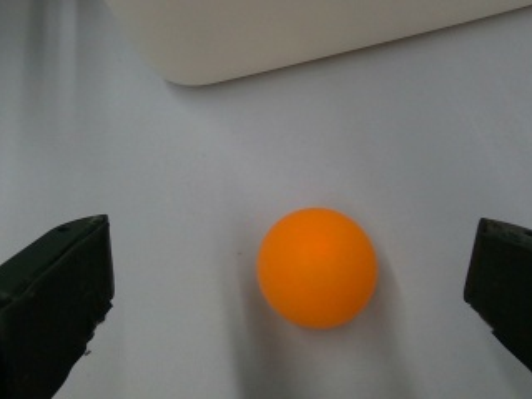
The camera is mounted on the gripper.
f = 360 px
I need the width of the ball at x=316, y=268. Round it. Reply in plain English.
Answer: I'd put it at 4 cm.
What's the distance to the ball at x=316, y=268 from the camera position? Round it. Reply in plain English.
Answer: It's about 11 cm away.
